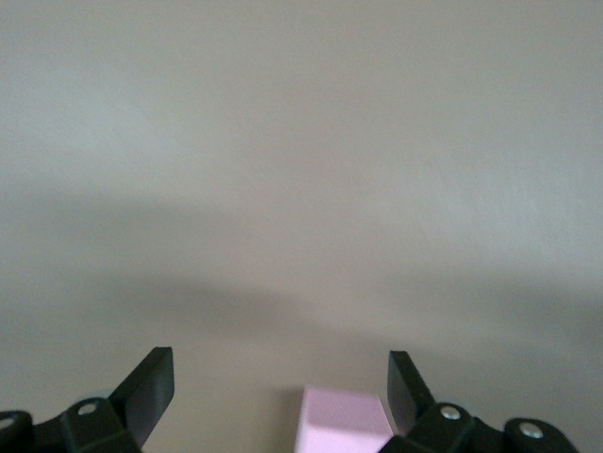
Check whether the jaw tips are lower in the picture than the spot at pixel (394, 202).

Yes

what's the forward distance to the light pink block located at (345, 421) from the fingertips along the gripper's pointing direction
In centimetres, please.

Around 8.4 cm

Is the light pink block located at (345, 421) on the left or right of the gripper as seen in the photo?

Right

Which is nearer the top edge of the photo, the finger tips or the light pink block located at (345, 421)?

The finger tips

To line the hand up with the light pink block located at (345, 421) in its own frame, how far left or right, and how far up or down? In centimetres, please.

3.9 cm right / 7.9 cm down

